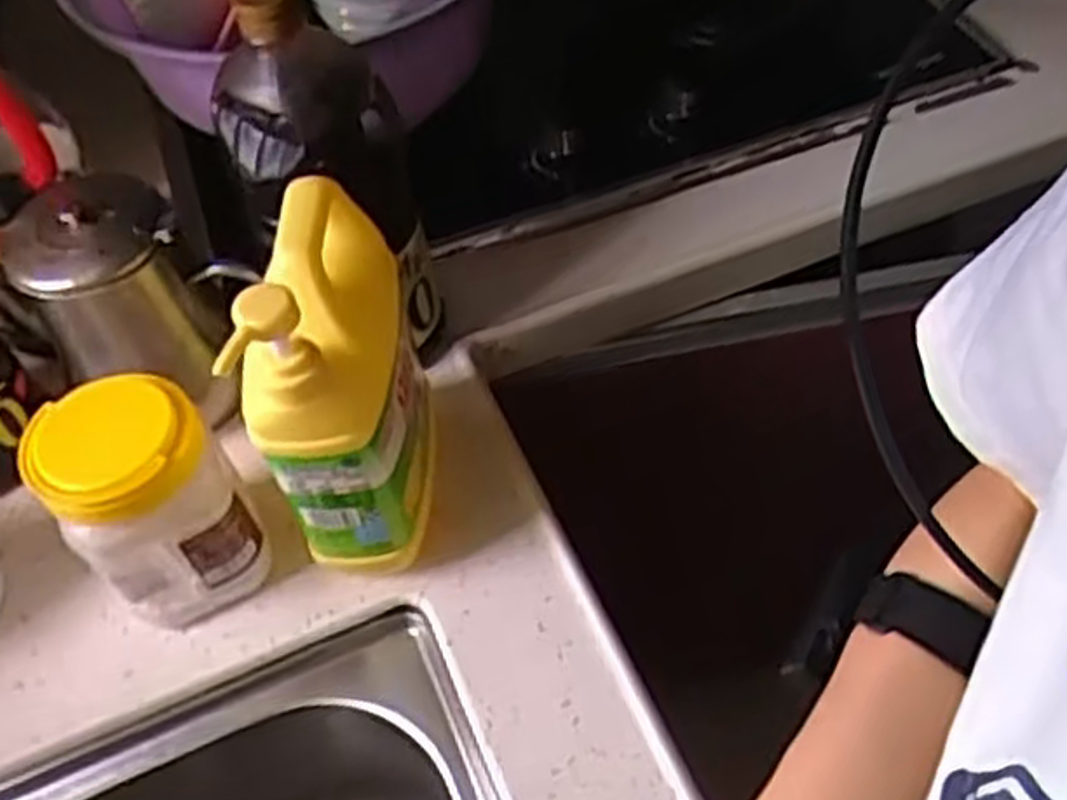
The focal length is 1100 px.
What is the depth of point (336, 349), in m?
0.597
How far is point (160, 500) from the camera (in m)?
0.605
